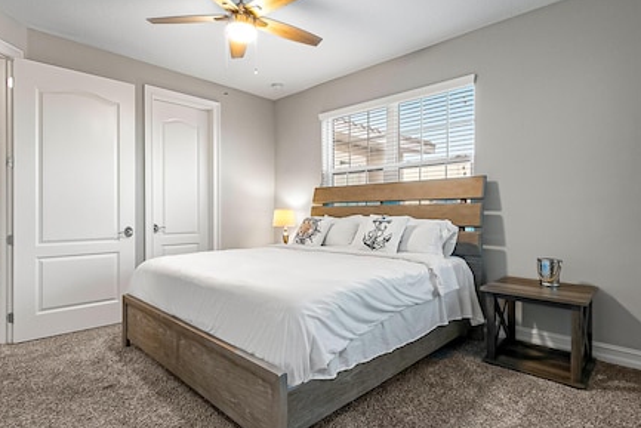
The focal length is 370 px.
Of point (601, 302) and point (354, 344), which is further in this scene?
point (601, 302)

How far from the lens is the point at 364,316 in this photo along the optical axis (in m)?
1.92

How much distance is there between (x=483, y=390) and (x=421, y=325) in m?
0.50

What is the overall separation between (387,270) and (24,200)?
2.93 meters

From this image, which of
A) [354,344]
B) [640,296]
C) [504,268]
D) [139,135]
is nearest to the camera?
[354,344]

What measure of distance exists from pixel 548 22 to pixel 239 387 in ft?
10.9

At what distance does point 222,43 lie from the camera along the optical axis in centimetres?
350

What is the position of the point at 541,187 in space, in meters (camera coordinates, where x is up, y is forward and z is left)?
(0.21, 2.95, -1.71)

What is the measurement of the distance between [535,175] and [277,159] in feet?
10.4

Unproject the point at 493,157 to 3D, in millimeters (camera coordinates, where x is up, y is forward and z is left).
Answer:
(478, 3220, -1465)

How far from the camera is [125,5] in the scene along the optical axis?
285 centimetres

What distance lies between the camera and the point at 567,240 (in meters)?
2.82

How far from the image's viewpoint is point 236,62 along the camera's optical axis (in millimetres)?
3954

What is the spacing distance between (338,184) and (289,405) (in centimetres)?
314

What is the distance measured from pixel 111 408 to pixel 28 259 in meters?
1.73

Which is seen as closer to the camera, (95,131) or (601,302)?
(601,302)

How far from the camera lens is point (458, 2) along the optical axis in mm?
2871

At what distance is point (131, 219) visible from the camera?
11.9 feet

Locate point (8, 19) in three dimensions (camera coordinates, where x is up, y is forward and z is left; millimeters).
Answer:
(1566, 2963, 2524)

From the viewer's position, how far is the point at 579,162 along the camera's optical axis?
2.78m

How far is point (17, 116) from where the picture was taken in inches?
117

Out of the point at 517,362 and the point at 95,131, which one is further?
the point at 95,131

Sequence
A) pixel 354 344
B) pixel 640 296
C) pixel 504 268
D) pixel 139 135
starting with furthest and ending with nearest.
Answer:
pixel 139 135 > pixel 504 268 > pixel 640 296 > pixel 354 344
